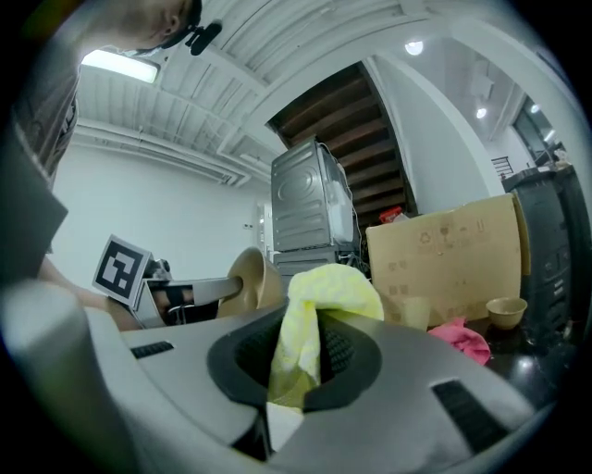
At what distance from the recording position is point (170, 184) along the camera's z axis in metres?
1.566

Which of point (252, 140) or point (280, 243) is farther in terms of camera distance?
point (252, 140)

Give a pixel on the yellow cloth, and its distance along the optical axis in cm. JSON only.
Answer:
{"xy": [324, 291], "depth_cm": 7.9}

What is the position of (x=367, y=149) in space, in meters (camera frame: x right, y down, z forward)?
(0.856, -1.035, 1.429)

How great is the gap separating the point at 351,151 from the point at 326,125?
44.7cm

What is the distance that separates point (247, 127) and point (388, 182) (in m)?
1.942

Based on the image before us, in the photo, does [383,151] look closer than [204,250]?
Yes

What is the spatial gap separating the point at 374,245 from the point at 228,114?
6.855 ft

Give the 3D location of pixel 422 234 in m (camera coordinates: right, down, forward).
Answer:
(0.354, -0.001, 0.316)

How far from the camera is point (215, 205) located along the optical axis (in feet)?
6.866

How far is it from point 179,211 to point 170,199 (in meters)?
0.227

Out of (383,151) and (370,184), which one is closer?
(383,151)

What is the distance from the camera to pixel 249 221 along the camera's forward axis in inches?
100.16

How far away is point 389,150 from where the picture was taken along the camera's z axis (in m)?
1.285

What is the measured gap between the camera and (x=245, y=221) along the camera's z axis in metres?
2.489

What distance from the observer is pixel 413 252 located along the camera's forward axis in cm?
33.1

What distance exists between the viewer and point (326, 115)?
4.253 feet

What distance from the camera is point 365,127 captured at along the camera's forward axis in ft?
4.072
